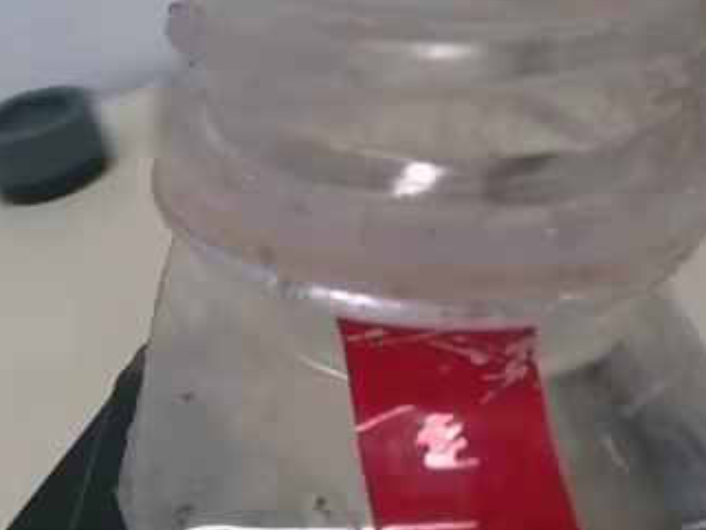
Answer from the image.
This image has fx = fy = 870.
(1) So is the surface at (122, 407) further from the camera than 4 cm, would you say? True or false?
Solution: True
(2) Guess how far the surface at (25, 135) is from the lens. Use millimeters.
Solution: 419
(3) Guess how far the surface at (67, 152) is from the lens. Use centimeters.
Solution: 42
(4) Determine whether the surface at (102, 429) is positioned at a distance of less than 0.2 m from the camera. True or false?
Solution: True
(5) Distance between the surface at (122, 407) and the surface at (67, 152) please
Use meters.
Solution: 0.38
